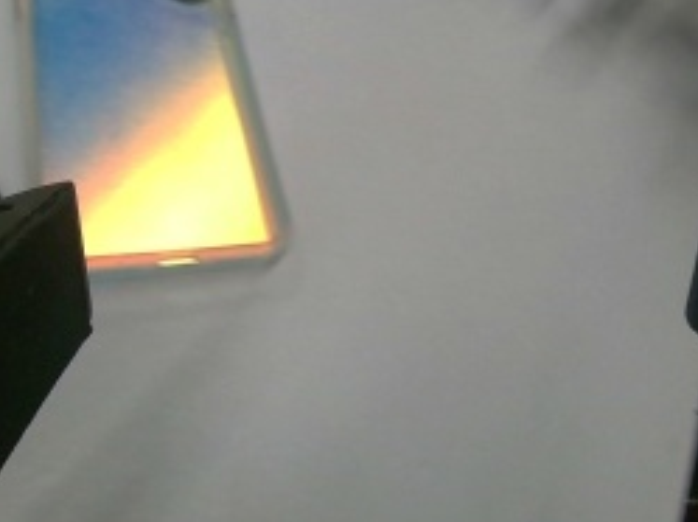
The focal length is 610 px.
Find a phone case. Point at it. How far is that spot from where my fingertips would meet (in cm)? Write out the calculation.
Where the fingertips would meet: at (376, 204), depth: about 11.2 cm
Phone case: at (149, 136), depth: about 20.0 cm
Ahead = object depth - fingertip depth = 20.0 - 11.2 = 8.8 cm
Right of the fingertips: about -6.7 cm
Down from the fingertips: about -2.1 cm
Total distance = sqrt(ahead^2 + right^2 + down^2) = sqrt(8.8^2 + (-6.7)^2 + (-2.1)^2) = 11.3 cm
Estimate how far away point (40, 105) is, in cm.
19.1
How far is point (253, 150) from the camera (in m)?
0.212
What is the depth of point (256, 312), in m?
0.182
